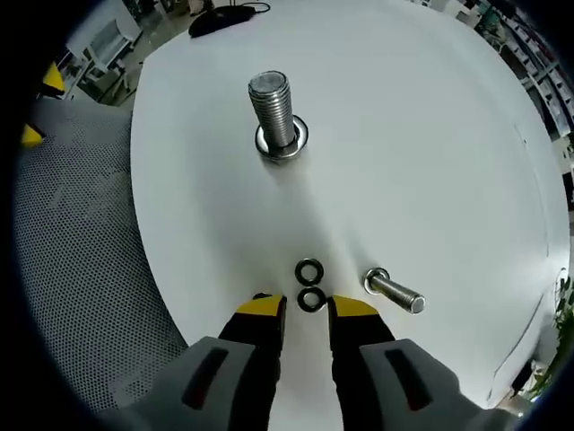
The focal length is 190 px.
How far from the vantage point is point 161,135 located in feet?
0.464

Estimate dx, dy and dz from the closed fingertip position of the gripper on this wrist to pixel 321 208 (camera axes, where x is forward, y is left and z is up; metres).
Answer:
(0.001, -0.003, 0.059)

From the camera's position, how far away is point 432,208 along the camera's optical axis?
0.127 metres

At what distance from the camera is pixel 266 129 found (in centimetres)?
10.0

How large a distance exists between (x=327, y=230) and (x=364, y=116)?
0.099 metres

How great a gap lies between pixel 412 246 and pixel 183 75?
0.301 meters

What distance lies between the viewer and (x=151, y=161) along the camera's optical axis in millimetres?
138

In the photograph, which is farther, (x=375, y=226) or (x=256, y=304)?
(x=375, y=226)

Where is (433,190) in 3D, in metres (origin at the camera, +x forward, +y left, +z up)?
(0.129, -0.110, 0.019)

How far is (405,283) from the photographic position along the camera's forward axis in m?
0.121

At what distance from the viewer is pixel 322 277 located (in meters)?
0.123

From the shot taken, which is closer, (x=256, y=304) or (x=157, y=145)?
(x=256, y=304)

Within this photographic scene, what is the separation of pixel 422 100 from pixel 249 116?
0.173m

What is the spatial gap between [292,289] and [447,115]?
228 mm

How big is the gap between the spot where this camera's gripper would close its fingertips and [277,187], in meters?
0.079

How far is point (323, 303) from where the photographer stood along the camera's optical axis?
120 mm

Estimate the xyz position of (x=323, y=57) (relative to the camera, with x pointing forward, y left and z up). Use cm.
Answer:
(14.7, -2.4, 16.3)

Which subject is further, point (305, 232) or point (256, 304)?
point (305, 232)

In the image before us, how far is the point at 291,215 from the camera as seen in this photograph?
12.9 centimetres

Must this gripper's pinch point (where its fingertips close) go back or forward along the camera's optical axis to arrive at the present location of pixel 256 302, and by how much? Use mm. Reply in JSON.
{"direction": "back", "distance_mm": 35}

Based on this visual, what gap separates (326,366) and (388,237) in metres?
0.114

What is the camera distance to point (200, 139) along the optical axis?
0.138 metres

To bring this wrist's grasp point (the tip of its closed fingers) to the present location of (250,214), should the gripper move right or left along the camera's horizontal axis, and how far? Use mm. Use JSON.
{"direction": "left", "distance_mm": 46}

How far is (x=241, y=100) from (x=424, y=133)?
169 millimetres

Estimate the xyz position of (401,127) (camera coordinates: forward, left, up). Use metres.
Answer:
(0.136, -0.087, 0.075)
